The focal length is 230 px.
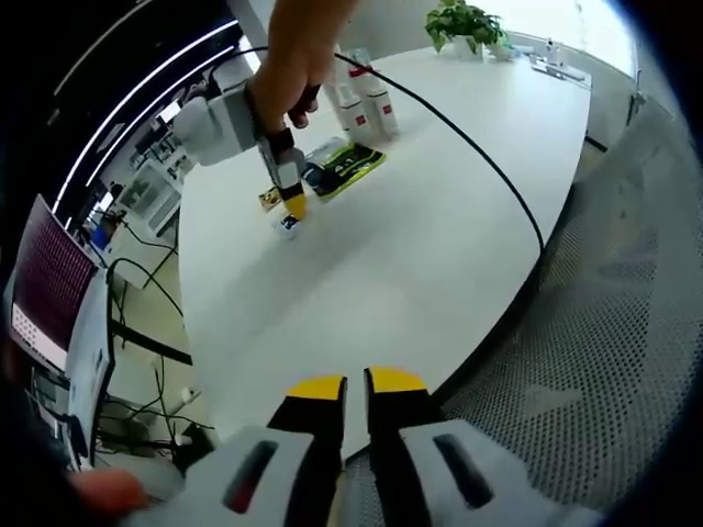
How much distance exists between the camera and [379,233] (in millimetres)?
251

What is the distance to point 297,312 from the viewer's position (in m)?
0.231

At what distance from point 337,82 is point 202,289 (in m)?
0.381

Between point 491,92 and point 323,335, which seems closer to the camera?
point 323,335

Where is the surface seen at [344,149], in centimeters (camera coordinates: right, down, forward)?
(-1.9, -19.6, 36.4)

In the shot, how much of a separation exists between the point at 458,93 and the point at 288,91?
47.7 centimetres

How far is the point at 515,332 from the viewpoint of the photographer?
0.155 m

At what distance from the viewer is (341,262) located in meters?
0.246

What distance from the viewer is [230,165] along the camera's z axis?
568mm

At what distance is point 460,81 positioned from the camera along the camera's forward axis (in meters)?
0.458

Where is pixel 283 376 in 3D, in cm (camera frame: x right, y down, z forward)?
(-6.9, 10.8, 19.7)

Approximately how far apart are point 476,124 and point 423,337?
0.371 metres

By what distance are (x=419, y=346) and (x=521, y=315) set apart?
0.313ft

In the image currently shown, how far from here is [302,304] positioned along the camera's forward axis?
0.233 m

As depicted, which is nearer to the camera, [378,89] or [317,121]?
[378,89]

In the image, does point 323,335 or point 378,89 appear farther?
point 378,89

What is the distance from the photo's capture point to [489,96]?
0.374 metres
